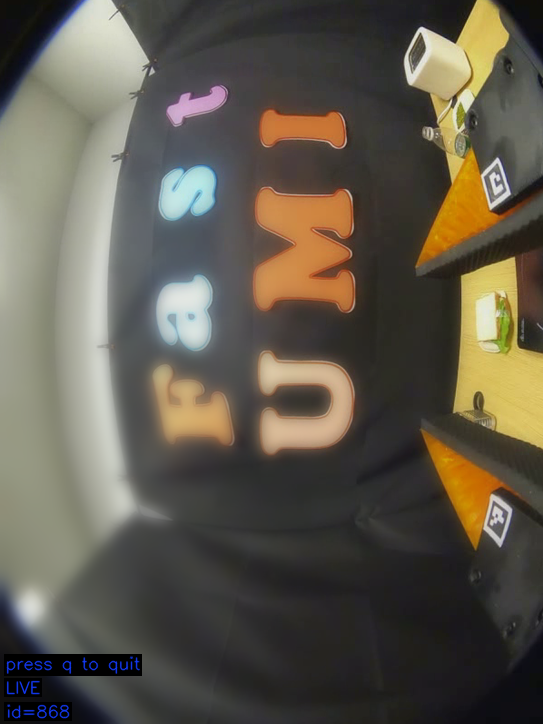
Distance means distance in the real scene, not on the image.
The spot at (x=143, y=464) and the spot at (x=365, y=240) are 119.0 centimetres apart.
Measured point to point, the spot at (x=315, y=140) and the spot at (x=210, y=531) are 133.1 centimetres apart.
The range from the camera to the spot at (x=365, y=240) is 73.4 centimetres.
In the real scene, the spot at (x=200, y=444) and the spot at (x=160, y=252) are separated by 65.5 centimetres, point to point.
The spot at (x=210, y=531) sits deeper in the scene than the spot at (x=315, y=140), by 15.1 centimetres.
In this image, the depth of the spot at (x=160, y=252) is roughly 84.6 centimetres.
